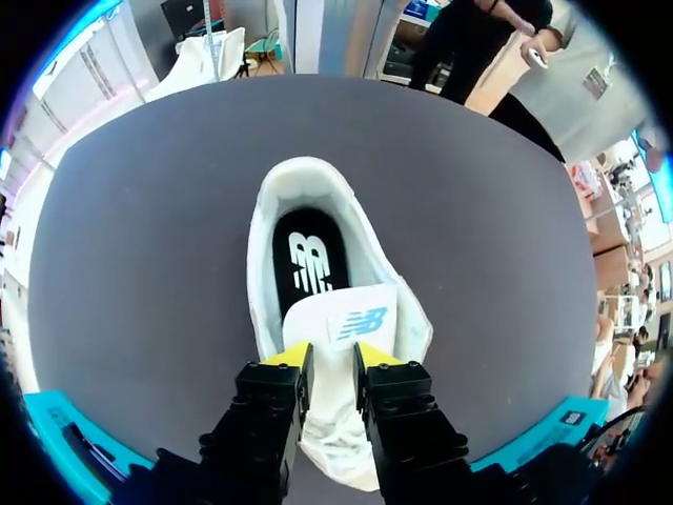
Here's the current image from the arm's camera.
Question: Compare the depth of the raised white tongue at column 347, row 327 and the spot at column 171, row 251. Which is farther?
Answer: The spot at column 171, row 251.

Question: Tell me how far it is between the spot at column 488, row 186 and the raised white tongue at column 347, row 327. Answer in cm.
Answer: 32.0 centimeters.

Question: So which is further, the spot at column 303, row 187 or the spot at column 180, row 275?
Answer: The spot at column 180, row 275.

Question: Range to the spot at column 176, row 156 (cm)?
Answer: 23.3 centimeters.

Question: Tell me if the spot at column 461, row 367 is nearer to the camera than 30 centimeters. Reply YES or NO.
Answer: YES.

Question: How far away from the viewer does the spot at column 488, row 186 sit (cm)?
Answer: 27.5 centimeters.

